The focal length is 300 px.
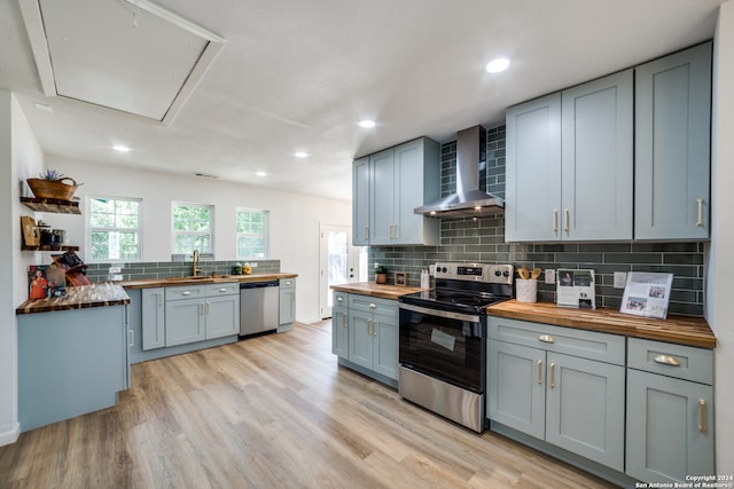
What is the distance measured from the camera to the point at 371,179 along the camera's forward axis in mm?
3475

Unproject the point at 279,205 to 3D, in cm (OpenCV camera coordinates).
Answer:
(-163, -72, 556)

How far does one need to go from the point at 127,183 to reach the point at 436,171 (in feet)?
13.1

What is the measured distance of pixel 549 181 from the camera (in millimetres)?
2123

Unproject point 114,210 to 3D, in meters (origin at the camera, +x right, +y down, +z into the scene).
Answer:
(-3.35, -0.46, 3.97)

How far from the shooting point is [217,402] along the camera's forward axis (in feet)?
8.64

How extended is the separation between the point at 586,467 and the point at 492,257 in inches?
60.8

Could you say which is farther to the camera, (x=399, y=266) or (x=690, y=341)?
(x=399, y=266)

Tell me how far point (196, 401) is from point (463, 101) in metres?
3.35

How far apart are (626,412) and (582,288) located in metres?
0.77

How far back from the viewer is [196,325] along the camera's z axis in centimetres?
397

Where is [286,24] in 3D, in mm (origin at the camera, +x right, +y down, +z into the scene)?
(-395, -1076, 1463)

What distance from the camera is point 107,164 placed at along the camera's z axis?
3.82 metres

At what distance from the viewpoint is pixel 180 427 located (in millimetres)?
2264

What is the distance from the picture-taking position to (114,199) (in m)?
3.98

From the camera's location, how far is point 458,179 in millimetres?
2783

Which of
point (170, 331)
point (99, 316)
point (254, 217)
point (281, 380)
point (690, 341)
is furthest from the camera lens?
point (254, 217)

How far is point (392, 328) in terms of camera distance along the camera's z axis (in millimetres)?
2824

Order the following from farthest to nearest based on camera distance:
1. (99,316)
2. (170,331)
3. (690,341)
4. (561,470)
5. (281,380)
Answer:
1. (170,331)
2. (281,380)
3. (99,316)
4. (561,470)
5. (690,341)

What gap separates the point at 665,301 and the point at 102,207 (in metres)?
5.67

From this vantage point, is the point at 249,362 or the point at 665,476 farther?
the point at 249,362

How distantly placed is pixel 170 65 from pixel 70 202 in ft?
5.64

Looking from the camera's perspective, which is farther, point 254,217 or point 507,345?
point 254,217
